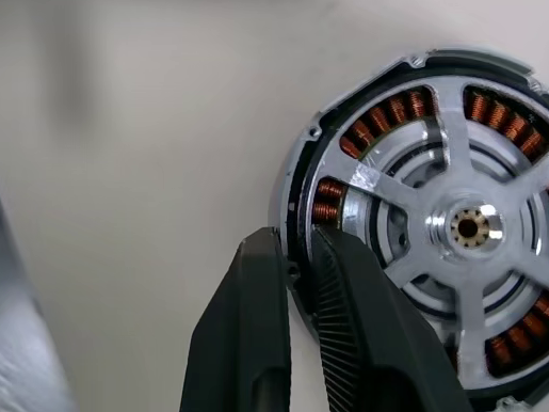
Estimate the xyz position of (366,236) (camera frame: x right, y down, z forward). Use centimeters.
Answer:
(2.2, 0.7, 10.3)

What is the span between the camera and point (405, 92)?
106mm

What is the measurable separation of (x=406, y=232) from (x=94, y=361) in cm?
8.5

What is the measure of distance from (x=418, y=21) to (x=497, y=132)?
0.074 meters

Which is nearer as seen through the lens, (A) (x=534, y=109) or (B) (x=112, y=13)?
(A) (x=534, y=109)

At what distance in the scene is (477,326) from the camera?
0.100 meters

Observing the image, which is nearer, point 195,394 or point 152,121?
point 195,394

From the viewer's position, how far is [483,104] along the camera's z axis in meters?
0.108

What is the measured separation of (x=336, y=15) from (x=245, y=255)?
0.112 m

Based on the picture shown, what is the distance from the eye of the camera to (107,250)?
117mm

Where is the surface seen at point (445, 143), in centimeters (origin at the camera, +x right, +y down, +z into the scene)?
(4.1, -1.5, 10.4)

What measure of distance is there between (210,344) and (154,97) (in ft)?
0.300

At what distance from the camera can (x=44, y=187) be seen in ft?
0.388

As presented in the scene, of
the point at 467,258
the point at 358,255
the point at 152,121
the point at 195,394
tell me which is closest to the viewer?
the point at 195,394

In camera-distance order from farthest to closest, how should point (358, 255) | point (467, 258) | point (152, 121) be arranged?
point (152, 121) → point (467, 258) → point (358, 255)

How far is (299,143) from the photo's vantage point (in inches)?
4.30

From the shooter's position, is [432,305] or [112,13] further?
[112,13]

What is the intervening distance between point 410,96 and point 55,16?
11.4 cm

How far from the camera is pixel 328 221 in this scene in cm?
10.5

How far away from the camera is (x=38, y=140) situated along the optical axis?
121 mm

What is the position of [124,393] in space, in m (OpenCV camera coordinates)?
(-0.038, 0.048, 0.105)

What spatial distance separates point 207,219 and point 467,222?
0.221 feet

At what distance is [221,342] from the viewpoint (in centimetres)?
6.3
